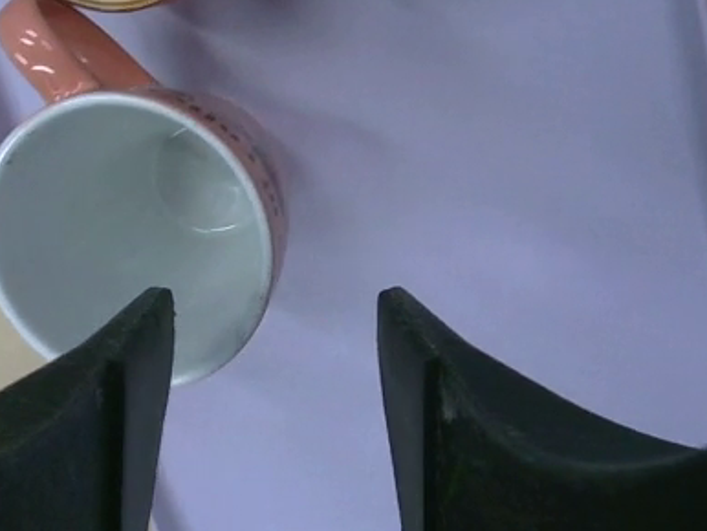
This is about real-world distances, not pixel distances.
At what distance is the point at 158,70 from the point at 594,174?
0.471ft

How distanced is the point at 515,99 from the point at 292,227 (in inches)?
3.25

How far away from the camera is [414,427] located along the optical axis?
0.345 feet

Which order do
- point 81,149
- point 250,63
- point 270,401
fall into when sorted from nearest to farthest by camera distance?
1. point 81,149
2. point 250,63
3. point 270,401

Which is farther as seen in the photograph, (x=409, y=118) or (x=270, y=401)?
(x=270, y=401)

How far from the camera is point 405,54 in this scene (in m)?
0.223

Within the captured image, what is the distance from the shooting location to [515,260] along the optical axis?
0.799ft

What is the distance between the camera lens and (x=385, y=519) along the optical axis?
27.9cm

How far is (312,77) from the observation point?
0.227m

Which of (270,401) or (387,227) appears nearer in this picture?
(387,227)

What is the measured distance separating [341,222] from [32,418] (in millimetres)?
169

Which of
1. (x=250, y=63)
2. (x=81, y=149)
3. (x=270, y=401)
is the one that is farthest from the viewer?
(x=270, y=401)

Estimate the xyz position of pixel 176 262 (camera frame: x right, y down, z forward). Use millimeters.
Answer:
(-56, -1, 222)

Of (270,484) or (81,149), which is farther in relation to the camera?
(270,484)

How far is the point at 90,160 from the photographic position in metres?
0.186

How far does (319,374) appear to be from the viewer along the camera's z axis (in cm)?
26.1

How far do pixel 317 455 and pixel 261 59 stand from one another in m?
0.145

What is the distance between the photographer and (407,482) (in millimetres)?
113

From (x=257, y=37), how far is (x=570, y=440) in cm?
18.1

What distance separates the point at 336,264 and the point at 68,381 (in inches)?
6.24

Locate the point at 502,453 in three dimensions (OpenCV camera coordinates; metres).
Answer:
(0.014, 0.017, 0.069)

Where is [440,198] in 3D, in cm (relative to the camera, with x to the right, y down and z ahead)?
(2.8, -2.2, 23.8)

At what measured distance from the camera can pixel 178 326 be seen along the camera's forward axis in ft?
0.601
